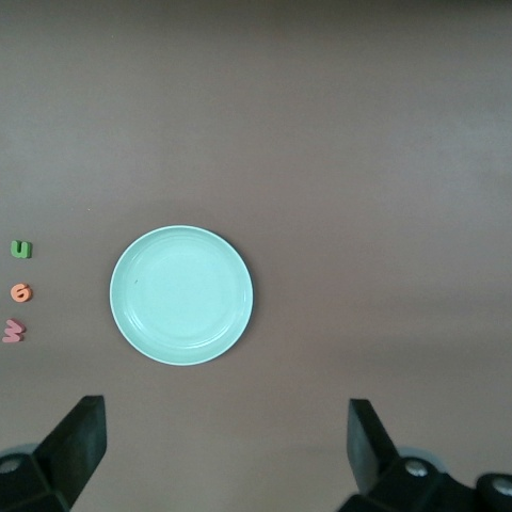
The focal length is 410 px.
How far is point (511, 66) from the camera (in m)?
0.561
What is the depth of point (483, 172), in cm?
57.8
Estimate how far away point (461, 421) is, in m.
0.623
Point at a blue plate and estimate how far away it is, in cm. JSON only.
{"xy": [180, 283], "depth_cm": 59.2}
